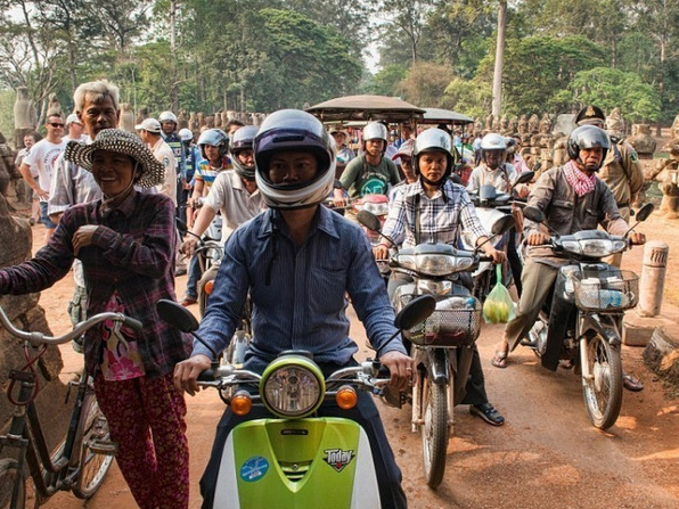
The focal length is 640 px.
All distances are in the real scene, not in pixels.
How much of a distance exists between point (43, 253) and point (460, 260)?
2.24 m

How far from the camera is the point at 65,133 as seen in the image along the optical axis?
8.39m

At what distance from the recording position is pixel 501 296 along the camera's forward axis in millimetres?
4428

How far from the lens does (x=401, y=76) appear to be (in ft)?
179

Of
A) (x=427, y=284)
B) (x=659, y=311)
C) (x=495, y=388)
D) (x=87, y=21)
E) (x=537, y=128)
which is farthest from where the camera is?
(x=87, y=21)

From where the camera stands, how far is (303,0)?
58.4 meters

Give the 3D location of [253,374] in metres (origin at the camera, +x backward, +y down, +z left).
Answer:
(-2.05, 0.39, 0.28)

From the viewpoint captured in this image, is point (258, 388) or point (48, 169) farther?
point (48, 169)

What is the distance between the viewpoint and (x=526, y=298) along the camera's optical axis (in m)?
5.01

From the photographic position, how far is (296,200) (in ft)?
7.49

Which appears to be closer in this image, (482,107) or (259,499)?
(259,499)

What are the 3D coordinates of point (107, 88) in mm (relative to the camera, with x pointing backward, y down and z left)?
(-3721, -981, 1368)

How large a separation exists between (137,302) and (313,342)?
98 cm

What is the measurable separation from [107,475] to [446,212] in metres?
2.77

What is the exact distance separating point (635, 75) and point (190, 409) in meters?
31.3

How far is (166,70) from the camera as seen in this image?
3394cm

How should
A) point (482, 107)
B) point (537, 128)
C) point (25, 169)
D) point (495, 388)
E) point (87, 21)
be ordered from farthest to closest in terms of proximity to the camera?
1. point (482, 107)
2. point (87, 21)
3. point (537, 128)
4. point (25, 169)
5. point (495, 388)

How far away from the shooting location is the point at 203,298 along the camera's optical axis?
489 centimetres

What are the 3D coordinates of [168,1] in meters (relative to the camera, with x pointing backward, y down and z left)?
(-33.91, -13.57, 9.21)

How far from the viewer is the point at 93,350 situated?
2905mm

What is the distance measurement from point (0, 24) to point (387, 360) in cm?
2846

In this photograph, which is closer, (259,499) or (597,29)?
(259,499)

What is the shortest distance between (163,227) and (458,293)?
1806mm
